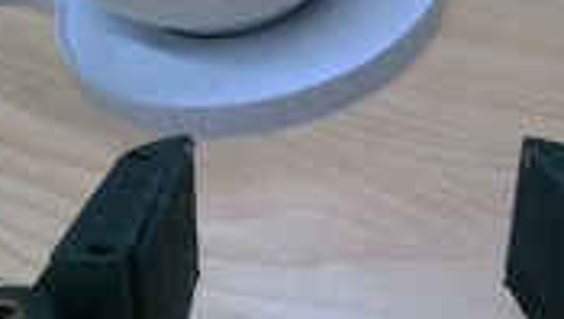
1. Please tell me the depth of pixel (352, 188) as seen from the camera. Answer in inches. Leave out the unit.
9
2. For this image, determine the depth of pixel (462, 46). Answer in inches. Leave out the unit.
11
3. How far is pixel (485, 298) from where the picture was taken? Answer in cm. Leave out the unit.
20
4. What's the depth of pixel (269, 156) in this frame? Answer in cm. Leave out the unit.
25
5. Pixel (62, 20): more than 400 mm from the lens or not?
No
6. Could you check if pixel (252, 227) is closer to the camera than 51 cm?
Yes
